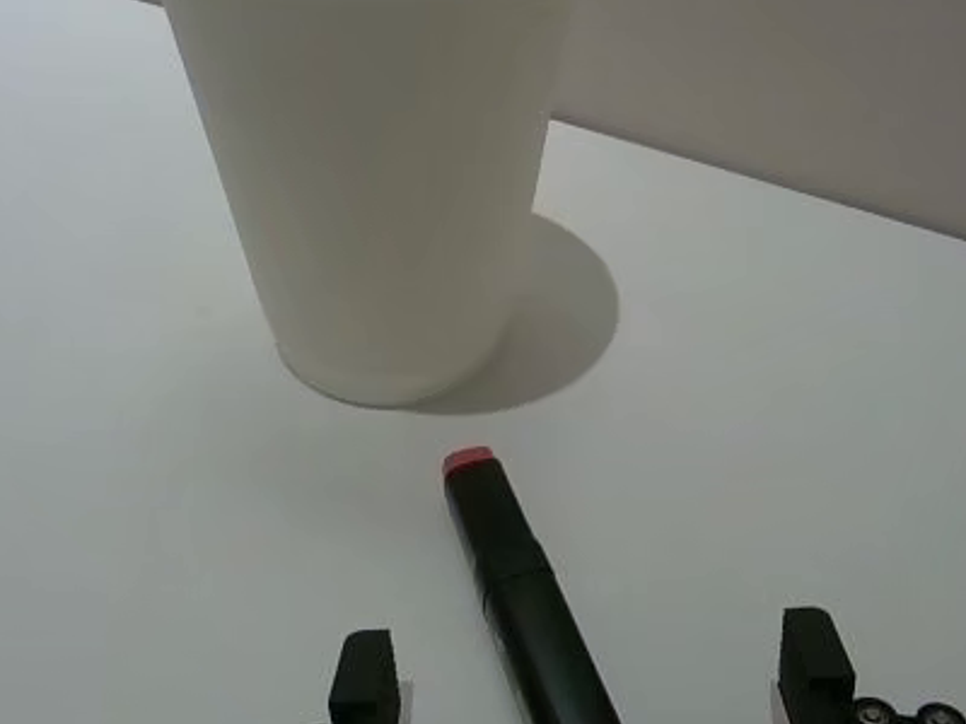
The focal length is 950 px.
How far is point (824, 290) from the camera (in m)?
0.286
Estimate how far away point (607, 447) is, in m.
0.241
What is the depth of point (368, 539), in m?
0.218
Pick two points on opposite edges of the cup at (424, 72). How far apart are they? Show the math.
Physical span ≈ 7.7 cm
Edges: (213, 147), (566, 23)
Span in the image = sqrt((566 - 213)^2 + (147 - 23)^2) = 374 px
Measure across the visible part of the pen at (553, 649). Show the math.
Physical span ≈ 1.6 cm
Edges: (508, 670), (580, 638)
Span in the image = sqrt((580 - 508)^2 + (670 - 638)^2) = 79 px
